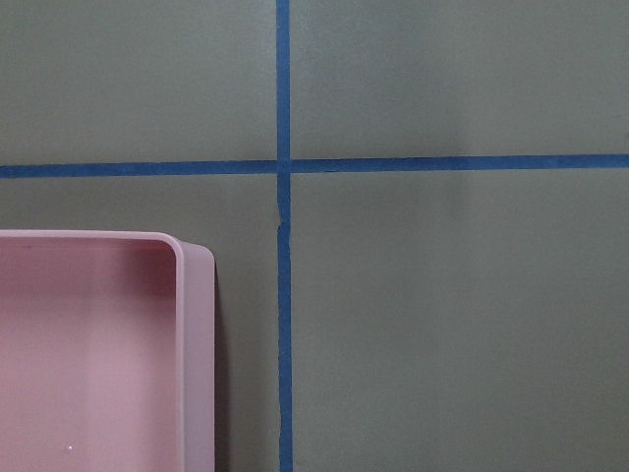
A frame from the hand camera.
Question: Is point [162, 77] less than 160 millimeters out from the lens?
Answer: no

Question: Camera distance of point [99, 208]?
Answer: 354 millimeters

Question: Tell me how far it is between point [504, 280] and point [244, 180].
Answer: 213 millimeters

